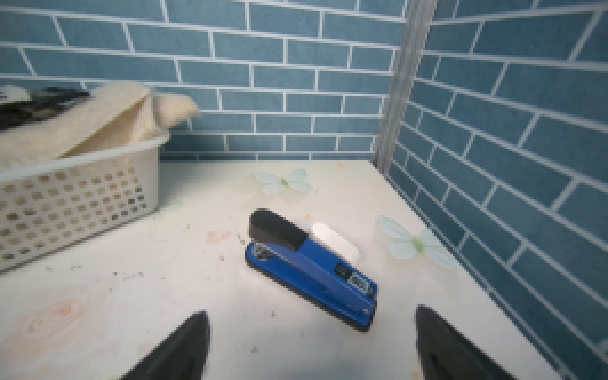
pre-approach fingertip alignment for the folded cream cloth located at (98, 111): Left: 9.2 in, up: 2.3 in.
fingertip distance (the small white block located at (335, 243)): 5.6 in.
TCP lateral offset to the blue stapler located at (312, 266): Right: 0.2 in.
